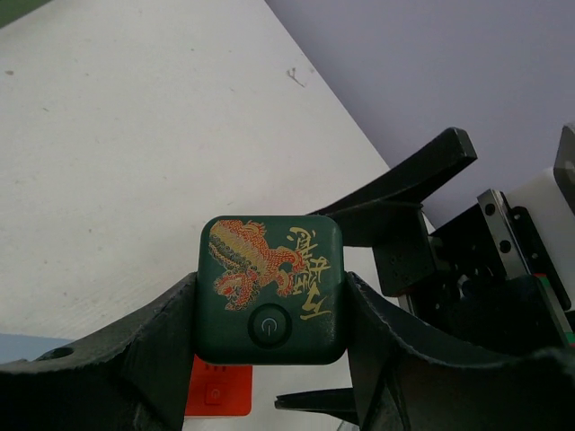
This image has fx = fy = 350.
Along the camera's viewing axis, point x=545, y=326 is 13.5 centimeters out.
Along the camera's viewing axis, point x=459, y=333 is 17.0 centimeters out.
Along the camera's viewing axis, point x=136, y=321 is 9.2 centimeters out.
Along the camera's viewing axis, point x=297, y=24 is 76.9 centimeters out.
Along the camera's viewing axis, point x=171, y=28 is 51.5 centimeters out.
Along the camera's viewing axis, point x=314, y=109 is 64.6 centimeters out.
